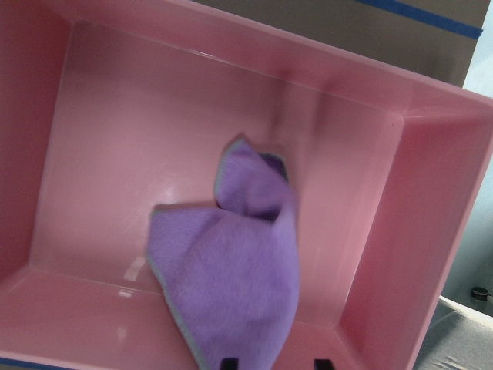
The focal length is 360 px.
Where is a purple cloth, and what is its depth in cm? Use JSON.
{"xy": [232, 286], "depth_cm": 30.8}
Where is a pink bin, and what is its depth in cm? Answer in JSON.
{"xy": [431, 193], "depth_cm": 28.0}
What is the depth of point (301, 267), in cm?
34.3
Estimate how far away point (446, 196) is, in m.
0.266
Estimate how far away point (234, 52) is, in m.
0.275
